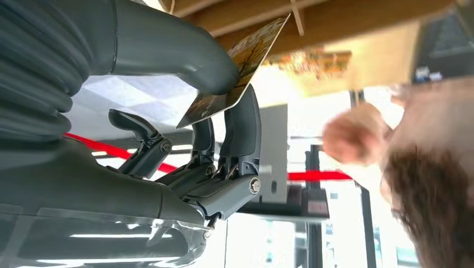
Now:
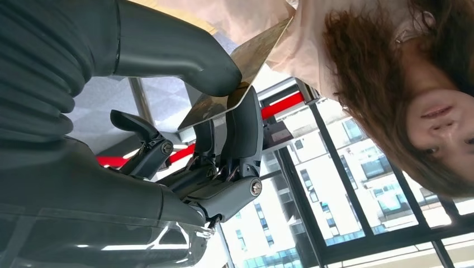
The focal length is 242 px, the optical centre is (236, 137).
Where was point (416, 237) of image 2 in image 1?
out of view
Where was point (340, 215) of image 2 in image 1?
out of view
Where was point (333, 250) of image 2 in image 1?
out of view
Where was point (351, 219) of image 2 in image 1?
out of view
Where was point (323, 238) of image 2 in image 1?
out of view
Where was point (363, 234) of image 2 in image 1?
out of view
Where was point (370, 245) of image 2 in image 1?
out of view
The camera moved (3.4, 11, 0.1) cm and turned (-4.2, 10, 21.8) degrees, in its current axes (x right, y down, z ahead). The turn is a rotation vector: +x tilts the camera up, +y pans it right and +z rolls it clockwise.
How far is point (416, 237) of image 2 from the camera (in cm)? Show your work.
In image 1: out of view, so can't triangulate
Depth ~ 261.6 cm
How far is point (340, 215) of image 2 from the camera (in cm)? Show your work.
In image 1: out of view, so can't triangulate
Depth ~ 299.9 cm
